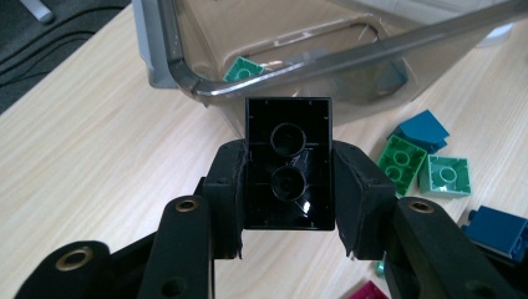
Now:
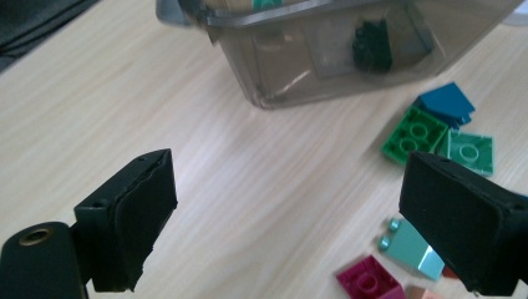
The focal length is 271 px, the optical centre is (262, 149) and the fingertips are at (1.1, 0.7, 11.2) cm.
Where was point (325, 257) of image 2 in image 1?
[328, 286]
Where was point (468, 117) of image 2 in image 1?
[444, 142]
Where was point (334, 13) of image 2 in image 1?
[317, 79]
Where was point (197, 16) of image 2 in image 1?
[191, 90]
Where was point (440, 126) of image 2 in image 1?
[420, 152]
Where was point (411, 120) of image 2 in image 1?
[393, 148]
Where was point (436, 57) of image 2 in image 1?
[411, 85]
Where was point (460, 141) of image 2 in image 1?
[438, 163]
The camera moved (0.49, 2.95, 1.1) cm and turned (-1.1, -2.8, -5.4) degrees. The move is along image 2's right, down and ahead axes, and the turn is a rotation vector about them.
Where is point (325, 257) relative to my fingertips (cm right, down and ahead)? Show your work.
Match in image 1: (328, 286)
Lens distortion: small
Without the rotation = (328, 286) rotated by (1.1, 2.8, 5.4) degrees = (328, 287)
Disparity in y = 287 − 257 = 30 px
Pixels from centre = 287 − 149 = 138 px
Depth = (focal length × move down − pixels from centre × move ahead) ÷ disparity = (271 × 2.95 − 138 × 1.1) ÷ 30 = (799.45 − 151.8) ÷ 30 = 647.65 ÷ 30 = 21.6 cm
Right of the camera = (x − centre x) × depth ÷ focal length = (325 − 262) × 21.6 ÷ 271 = 5.0 cm
Down from the camera = (y − centre y) × depth ÷ focal length = (257 − 149) × 21.6 ÷ 271 = 8.6 cm
From the fingertips = (right, down, depth) − fingertips = (5.0, 8.6, 21.6) − (1.1, 0.7, 11.2) = (3.9, 7.9, 10.4) cm
Is that point where the fingertips would close? no
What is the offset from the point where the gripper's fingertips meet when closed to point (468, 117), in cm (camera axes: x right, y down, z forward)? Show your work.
Match in image 1: (444, 142)
Lens distortion: small
Without the rotation = (444, 142) rotated by (1.1, 2.8, 5.4) degrees = (464, 155)
Disparity in y = 155 − 117 = 38 px
Pixels from centre = 155 − 149 = 6 px
Depth = (focal length × move down − pixels from centre × move ahead) ÷ disparity = (271 × 2.95 − 6 × 1.1) ÷ 38 = (799.45 − 6.6) ÷ 38 = 792.85 ÷ 38 = 20.9 cm
Right of the camera ≈ 16.2 cm
Down from the camera ≈ -2.4 cm
From the fingertips = (right, down, depth) − fingertips = (16.2, -2.4, 20.9) − (1.1, 0.7, 11.2) = (15.1, -3.1, 9.7) cm
Is that point where the fingertips would close? no
